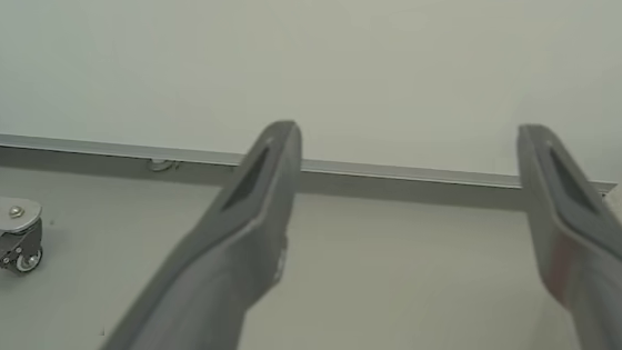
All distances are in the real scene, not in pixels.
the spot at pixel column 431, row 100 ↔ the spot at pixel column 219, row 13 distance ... 24.4cm
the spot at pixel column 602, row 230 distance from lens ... 7.7cm
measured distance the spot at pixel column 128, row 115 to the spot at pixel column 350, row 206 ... 29.8cm
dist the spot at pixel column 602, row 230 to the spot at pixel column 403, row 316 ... 54.9cm
